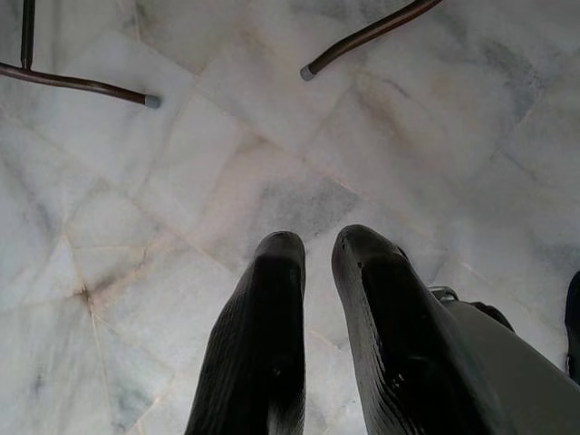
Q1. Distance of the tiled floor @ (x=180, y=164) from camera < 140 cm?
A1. Yep

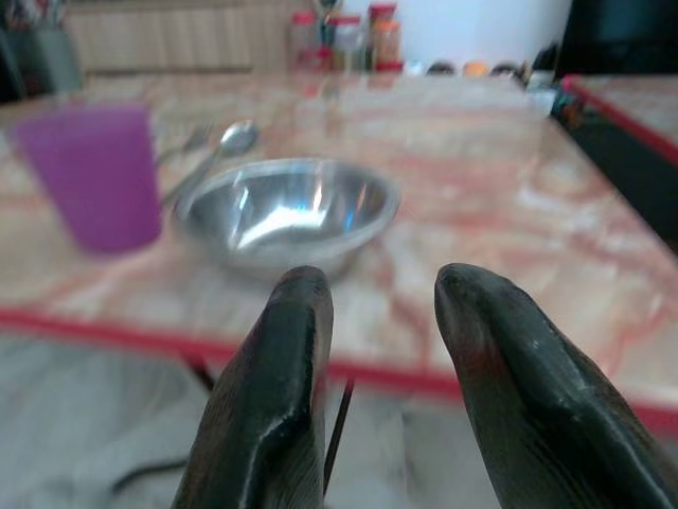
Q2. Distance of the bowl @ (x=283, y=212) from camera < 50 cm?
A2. Yep

